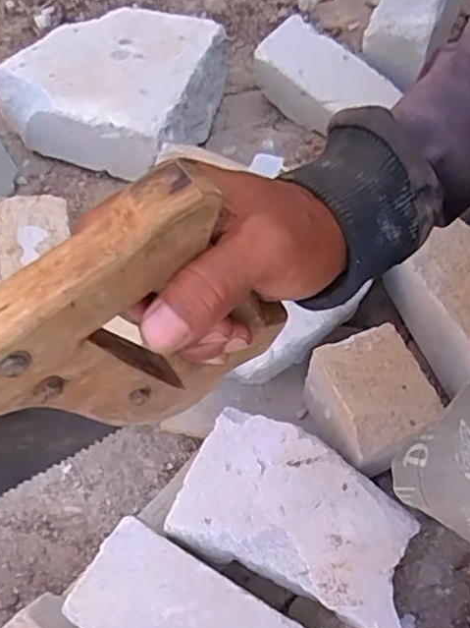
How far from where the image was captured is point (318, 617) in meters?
0.45

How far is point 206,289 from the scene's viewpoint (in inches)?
8.73

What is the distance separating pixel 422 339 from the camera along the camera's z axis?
1.854 ft

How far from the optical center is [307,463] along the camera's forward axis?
439 mm

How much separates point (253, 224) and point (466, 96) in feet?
0.44

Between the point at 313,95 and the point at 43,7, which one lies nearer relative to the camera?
the point at 313,95

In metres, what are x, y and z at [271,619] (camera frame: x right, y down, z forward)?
(0.025, 0.214, 0.386)

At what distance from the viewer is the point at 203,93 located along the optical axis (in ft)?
2.30

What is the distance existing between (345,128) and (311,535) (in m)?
0.28

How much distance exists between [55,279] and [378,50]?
2.027 ft

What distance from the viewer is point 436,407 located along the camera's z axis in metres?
0.44

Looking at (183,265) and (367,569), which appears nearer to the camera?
(183,265)

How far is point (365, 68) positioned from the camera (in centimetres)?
69.5

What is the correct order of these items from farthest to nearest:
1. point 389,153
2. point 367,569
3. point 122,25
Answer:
1. point 122,25
2. point 367,569
3. point 389,153

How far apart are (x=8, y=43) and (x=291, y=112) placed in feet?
1.44

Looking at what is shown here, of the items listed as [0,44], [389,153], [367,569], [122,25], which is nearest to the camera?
[389,153]

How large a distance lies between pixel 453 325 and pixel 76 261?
36.9cm

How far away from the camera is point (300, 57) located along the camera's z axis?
2.302ft

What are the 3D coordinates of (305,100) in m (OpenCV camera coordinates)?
(0.082, -0.239, 0.705)

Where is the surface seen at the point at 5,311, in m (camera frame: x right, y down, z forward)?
(-0.080, 0.000, 0.209)

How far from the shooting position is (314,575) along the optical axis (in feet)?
1.30

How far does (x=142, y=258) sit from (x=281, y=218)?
0.186 feet

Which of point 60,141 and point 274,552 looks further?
point 60,141
